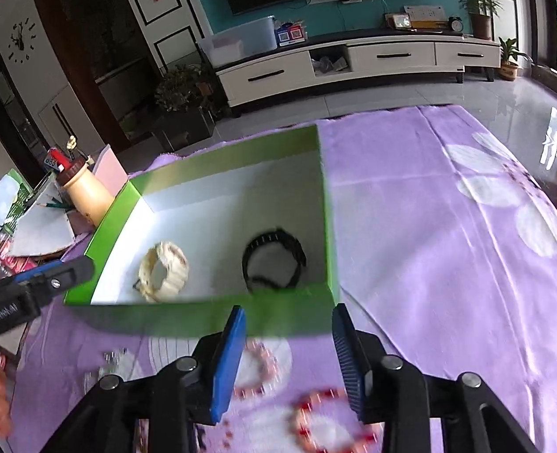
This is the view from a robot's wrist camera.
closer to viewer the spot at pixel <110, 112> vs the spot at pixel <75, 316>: spot at pixel <75, 316>
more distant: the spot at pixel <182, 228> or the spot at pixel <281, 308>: spot at pixel <182, 228>
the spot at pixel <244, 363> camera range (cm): 20
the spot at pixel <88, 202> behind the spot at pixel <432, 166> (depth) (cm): 8
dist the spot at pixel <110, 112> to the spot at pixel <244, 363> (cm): 291
